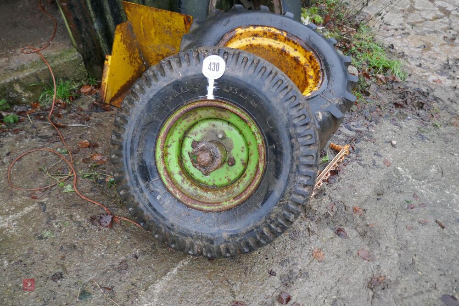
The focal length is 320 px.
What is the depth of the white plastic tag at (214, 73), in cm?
210.4
